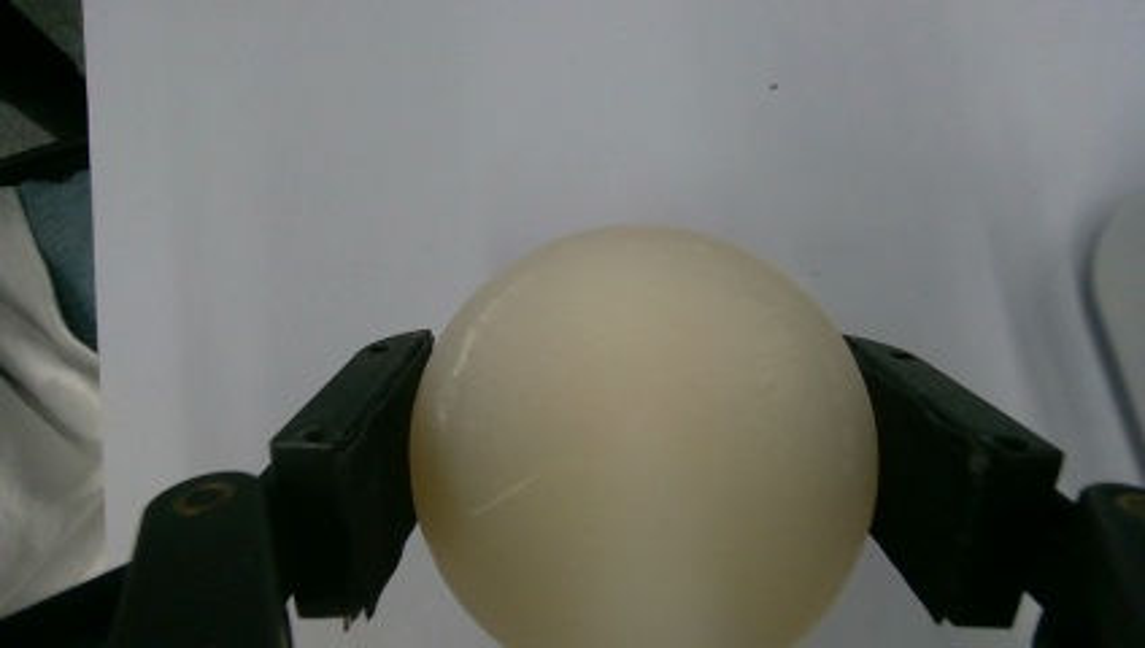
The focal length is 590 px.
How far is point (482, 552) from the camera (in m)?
0.074
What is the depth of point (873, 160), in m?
0.134
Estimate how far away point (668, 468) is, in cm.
7.1
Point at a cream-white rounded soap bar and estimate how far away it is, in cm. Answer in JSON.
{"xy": [646, 454], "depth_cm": 7.1}
